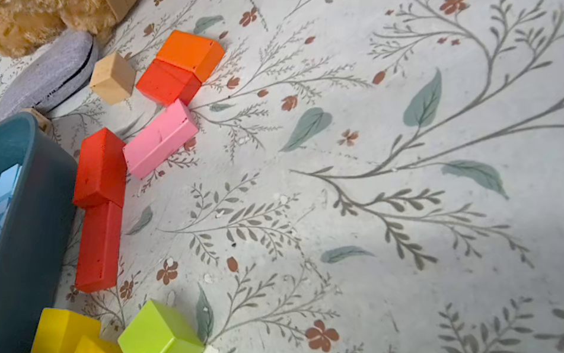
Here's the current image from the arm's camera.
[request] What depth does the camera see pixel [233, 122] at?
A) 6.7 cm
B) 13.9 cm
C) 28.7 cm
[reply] C
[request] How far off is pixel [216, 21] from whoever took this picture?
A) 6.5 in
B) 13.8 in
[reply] B
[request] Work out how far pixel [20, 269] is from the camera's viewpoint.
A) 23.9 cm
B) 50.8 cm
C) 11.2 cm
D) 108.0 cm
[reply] A
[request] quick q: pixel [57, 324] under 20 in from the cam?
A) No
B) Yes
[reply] B
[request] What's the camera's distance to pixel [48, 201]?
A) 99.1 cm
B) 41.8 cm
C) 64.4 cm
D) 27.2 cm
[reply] D
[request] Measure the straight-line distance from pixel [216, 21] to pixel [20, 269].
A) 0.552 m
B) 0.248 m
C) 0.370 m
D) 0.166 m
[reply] B
